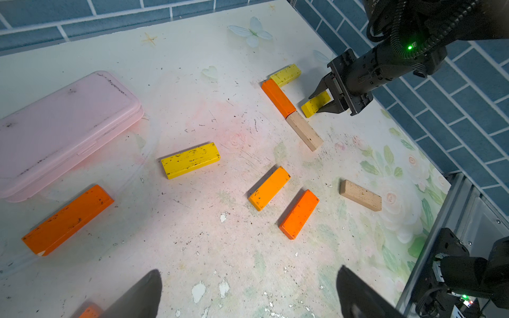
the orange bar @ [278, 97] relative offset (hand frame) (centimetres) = right: 6, up: 4, forward: 34
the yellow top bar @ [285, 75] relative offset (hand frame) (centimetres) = right: 8, up: 8, forward: 40
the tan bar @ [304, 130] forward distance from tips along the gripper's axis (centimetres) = 30
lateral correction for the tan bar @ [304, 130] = right
